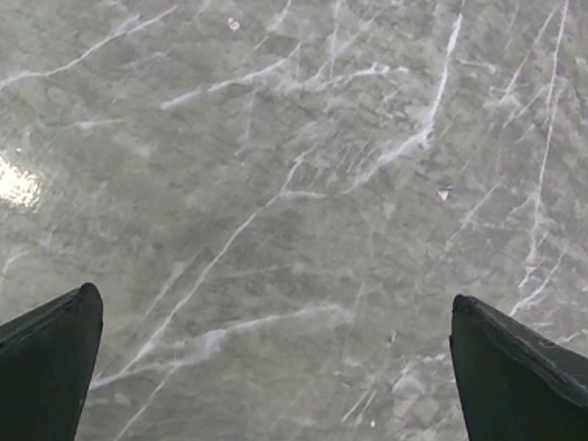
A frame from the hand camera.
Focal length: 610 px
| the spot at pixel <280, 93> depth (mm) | 361 |
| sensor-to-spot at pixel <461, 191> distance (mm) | 420 |
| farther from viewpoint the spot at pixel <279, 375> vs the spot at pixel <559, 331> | spot at pixel <559, 331> |
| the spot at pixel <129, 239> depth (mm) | 318 |
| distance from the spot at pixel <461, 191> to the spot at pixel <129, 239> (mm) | 227 |
